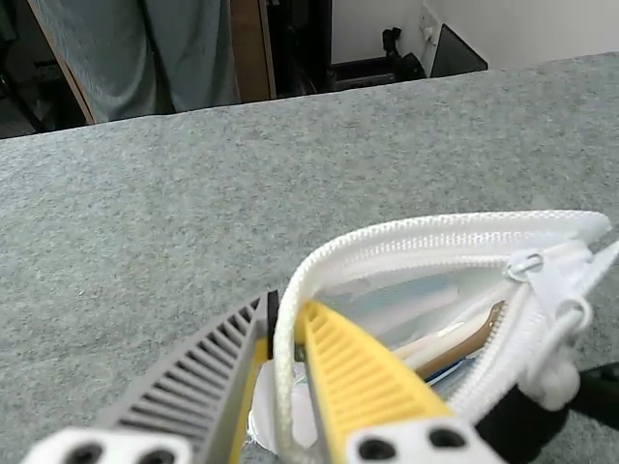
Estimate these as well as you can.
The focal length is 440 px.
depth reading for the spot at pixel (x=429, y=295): 14.8 centimetres
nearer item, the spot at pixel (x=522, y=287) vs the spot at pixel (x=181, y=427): the spot at pixel (x=181, y=427)
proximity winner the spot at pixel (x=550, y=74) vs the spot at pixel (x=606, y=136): the spot at pixel (x=606, y=136)
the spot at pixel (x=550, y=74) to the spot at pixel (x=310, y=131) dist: 31.4 centimetres
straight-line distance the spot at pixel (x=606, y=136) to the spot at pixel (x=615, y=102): 7.2 centimetres
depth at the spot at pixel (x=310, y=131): 48.7 centimetres
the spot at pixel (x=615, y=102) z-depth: 50.3 centimetres
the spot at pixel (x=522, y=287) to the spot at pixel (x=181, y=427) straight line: 11.4 centimetres
